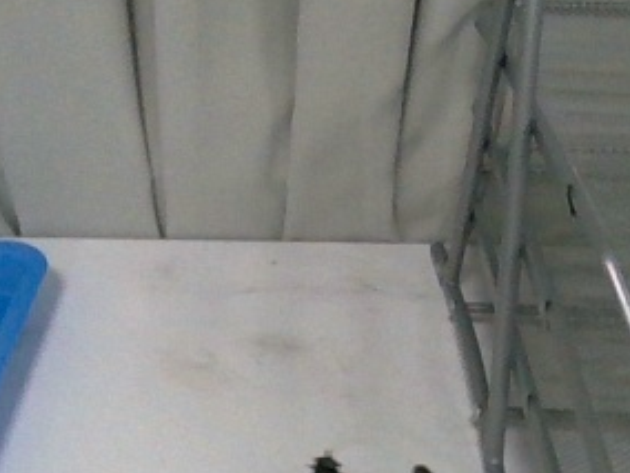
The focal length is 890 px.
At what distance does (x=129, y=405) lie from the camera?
51.0cm

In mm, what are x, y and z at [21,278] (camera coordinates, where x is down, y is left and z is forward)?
(28, 195, 579)

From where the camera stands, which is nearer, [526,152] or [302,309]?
[526,152]

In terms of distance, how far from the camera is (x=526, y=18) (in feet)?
1.355

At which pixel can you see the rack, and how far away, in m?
(524, 174), 0.423 m

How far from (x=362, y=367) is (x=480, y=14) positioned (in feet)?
0.748

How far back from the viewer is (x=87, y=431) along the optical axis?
48.9cm

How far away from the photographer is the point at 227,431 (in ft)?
1.624

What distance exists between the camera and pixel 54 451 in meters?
0.474

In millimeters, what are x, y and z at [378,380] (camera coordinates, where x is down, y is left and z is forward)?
(88, -38, 538)

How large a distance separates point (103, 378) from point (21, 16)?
227 mm

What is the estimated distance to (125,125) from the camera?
0.593 m

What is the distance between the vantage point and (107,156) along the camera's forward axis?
60.7 cm

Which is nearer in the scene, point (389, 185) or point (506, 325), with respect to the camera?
point (506, 325)

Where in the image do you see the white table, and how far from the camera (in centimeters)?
(216, 398), 51.8 centimeters

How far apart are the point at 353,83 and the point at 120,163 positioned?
0.170 m

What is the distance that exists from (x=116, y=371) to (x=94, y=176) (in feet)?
0.503

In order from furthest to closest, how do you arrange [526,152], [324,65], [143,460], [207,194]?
[207,194] → [324,65] → [143,460] → [526,152]

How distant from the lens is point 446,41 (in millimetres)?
564
